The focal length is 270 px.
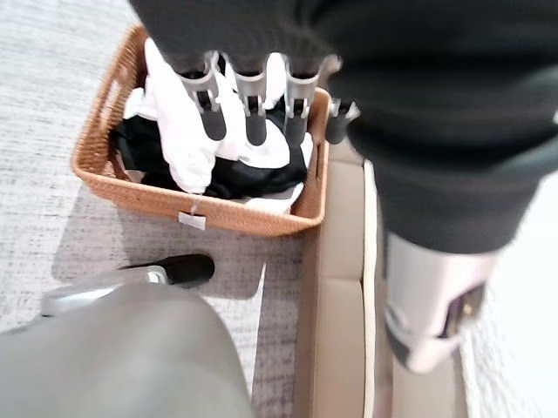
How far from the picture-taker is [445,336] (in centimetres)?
7.8

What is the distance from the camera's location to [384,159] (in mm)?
64

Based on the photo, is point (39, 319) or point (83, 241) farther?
point (83, 241)

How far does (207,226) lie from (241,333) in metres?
0.225

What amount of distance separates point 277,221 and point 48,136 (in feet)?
1.579

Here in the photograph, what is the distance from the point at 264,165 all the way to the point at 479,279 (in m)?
0.403

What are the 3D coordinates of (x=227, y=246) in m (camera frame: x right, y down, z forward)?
(-0.122, 0.045, 0.572)

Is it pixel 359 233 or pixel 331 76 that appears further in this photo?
pixel 359 233

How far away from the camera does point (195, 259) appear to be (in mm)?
530

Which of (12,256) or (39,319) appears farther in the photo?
(12,256)

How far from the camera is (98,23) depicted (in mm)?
636

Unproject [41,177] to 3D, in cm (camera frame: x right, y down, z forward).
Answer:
(-45.0, -8.8, 50.5)

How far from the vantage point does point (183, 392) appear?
0.570 ft

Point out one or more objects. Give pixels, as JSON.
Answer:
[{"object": "woven bucket", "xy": [105, 165]}, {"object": "small white tag", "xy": [192, 220]}]

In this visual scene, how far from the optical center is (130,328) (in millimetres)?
209

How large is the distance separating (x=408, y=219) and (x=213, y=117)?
131 mm

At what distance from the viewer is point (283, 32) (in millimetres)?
69

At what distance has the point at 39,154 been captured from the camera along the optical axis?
1.687ft
